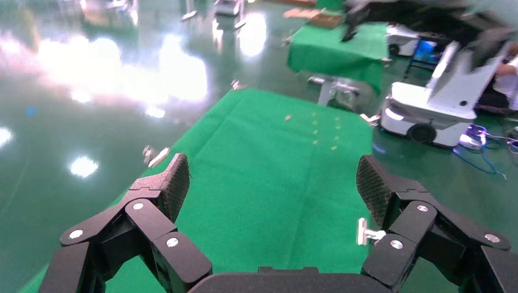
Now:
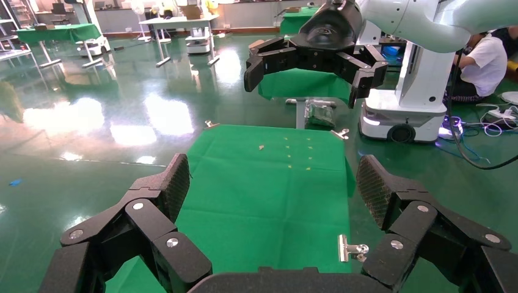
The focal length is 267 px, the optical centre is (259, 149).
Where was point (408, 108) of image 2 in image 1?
[436, 108]
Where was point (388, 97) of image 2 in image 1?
[418, 93]
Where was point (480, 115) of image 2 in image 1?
[505, 129]
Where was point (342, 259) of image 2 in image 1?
[360, 243]
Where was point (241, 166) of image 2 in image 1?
[265, 133]
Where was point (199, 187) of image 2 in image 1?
[221, 145]
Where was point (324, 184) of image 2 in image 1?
[348, 166]
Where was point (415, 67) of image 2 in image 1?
[454, 66]
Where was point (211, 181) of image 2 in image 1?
[233, 142]
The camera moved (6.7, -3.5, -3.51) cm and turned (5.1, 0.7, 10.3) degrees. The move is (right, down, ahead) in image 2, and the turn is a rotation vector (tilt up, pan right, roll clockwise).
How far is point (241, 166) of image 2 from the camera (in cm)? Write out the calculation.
Match in image 1: (265, 133)
Lens distortion: small
Corrected for the turn = (265, 133) rotated by (-5.1, -0.7, -10.3) degrees = (261, 156)
Disparity in x = 261 − 241 = 20 px
Pixels from centre = 261 − 259 = 2 px
Depth = (focal length × move right − pixels from centre × move ahead) / disparity = (267 × 6.7 − 2 × (-3.51)) / 20 = (1788.9 − (-7.02)) / 20 = 1795.92 / 20 = 89.8 cm
